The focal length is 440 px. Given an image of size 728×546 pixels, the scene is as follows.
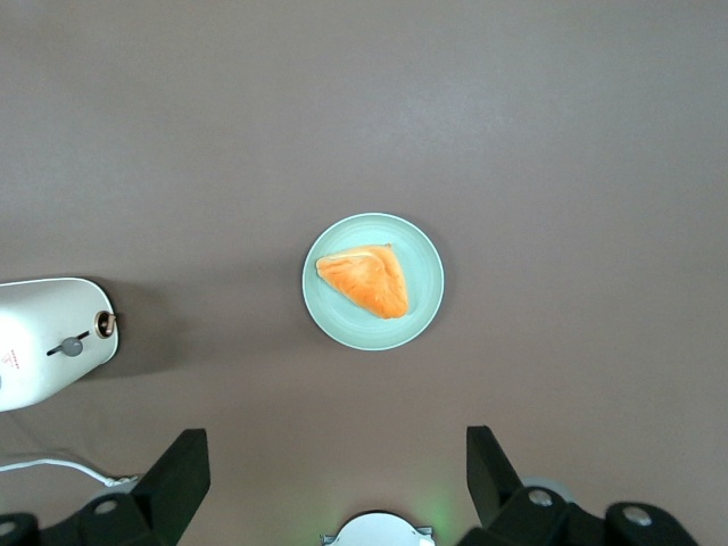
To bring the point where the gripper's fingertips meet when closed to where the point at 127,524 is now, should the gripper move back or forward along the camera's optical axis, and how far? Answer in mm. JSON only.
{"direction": "back", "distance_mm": 68}

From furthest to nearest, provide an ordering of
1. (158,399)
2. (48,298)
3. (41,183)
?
(158,399)
(41,183)
(48,298)

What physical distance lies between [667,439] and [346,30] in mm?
785

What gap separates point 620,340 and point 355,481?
47.1cm

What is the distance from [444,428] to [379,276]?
27.8 cm

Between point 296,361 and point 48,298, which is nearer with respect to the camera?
point 48,298

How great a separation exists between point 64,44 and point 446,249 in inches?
23.04

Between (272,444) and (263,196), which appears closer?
(263,196)

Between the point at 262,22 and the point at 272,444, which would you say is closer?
the point at 262,22

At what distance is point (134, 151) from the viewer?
605 millimetres

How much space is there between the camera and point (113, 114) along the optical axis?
595 mm

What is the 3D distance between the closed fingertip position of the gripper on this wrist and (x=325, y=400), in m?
0.548

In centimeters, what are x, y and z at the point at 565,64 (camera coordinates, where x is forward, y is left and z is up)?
(58.0, -26.3, 28.0)

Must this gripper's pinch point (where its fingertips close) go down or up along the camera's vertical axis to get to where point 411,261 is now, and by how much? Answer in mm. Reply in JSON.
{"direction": "up", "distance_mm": 72}

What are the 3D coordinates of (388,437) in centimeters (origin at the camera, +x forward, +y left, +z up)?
(69.3, -3.1, -25.9)

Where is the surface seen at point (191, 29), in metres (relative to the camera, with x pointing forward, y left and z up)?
(0.573, 0.234, 0.323)

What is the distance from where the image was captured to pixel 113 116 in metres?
0.596

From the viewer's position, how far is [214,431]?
0.693 m

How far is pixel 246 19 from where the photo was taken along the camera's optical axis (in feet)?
1.872

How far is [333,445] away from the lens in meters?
0.697

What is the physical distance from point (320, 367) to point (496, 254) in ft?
1.026

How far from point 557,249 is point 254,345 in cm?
47.0

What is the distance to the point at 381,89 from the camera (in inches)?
23.13

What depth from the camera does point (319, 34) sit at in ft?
1.883

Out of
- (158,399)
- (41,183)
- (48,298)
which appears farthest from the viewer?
(158,399)

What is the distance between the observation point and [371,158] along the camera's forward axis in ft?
1.988

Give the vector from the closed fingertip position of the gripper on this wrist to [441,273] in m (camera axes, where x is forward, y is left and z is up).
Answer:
(0.467, -0.113, 0.054)
